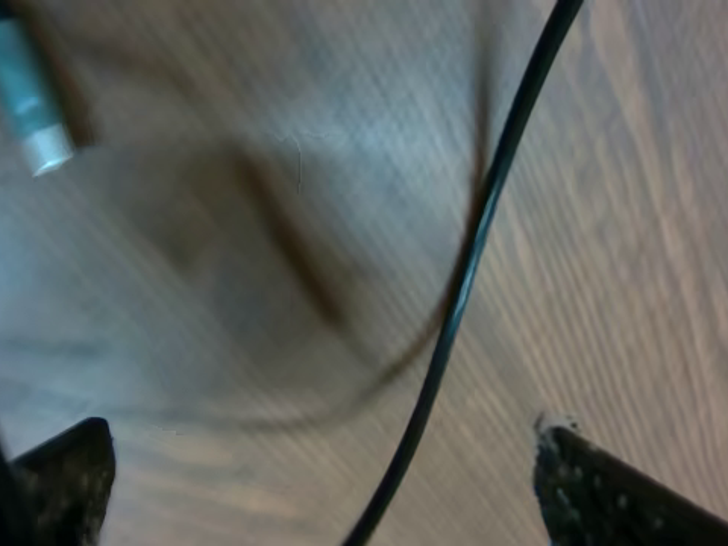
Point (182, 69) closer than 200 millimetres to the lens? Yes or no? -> yes
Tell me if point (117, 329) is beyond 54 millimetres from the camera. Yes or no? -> yes
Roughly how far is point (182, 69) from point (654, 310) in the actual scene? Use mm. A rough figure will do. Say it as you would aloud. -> one hundred sixty-five millimetres
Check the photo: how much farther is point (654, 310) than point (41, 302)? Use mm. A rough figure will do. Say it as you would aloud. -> fifty-six millimetres
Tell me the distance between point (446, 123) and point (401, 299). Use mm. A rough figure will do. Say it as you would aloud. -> fifty millimetres
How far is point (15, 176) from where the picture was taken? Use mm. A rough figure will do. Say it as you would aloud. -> one hundred six millimetres
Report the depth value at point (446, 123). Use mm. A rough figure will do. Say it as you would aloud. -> one hundred thirty millimetres
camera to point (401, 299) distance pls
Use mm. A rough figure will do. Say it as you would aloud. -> one hundred forty-six millimetres
